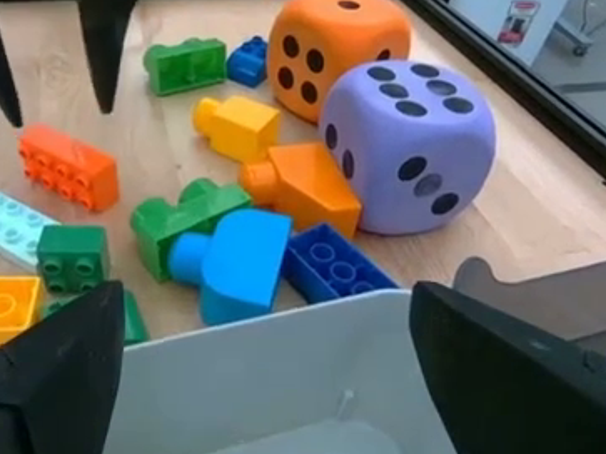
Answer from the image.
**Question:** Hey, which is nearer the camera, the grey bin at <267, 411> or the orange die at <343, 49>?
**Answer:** the grey bin

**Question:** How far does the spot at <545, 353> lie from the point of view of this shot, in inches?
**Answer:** around 3.1 inches

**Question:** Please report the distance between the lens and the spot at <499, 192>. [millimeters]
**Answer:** around 389 millimeters

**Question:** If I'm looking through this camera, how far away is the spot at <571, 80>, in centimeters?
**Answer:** around 248.8 centimeters

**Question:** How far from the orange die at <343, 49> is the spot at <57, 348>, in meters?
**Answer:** around 0.334 meters

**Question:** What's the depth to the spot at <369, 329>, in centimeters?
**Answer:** around 20.7 centimeters

